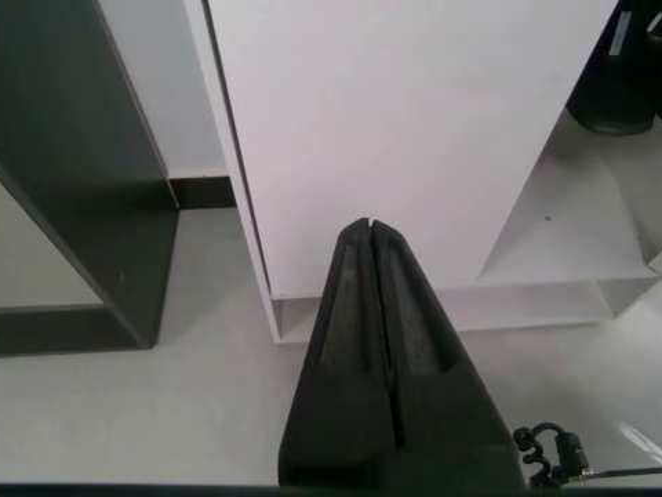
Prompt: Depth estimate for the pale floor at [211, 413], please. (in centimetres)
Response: 48.8 cm

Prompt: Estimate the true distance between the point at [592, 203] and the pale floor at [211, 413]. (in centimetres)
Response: 47.9 cm

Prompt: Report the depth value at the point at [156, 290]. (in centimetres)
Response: 54.4 cm

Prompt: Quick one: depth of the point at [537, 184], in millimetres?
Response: 513 mm

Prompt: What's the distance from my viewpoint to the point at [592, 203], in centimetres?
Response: 49.5 cm

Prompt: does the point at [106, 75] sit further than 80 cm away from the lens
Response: no

